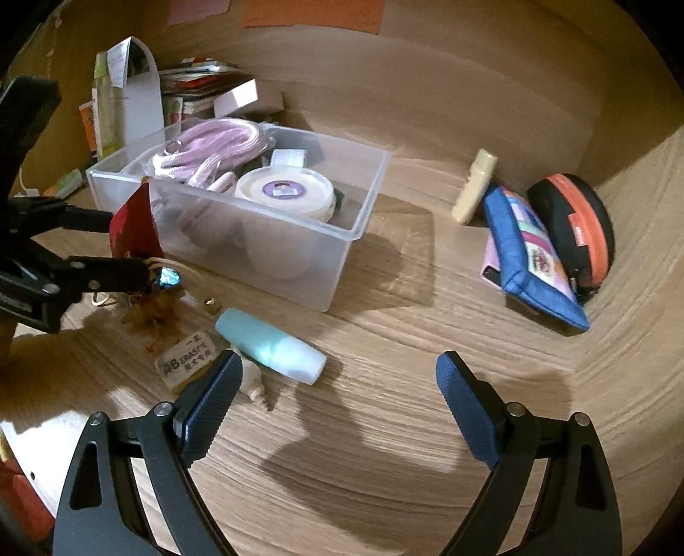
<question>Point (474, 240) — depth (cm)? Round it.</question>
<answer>Approx. 30 cm</answer>
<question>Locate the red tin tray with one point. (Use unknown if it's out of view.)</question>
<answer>unknown</answer>
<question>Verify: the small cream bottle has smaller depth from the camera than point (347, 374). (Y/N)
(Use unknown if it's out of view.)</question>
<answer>N</answer>
